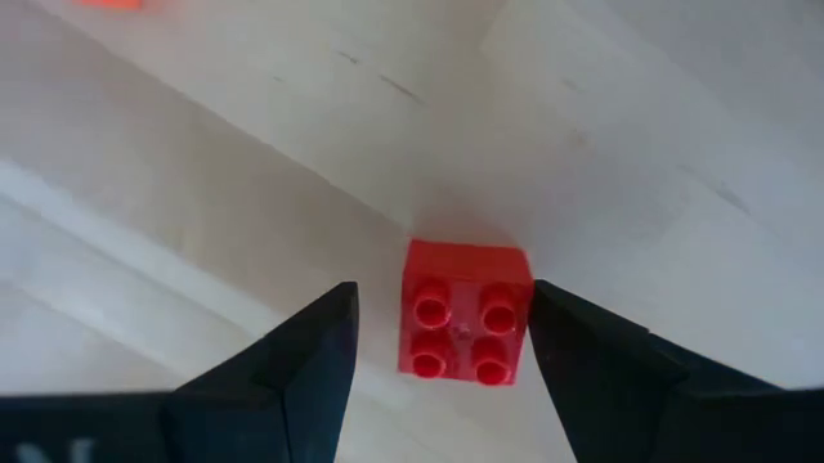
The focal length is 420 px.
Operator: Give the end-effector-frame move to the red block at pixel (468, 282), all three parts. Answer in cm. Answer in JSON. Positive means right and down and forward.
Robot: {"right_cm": 0.3, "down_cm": -0.9, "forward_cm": -0.6}
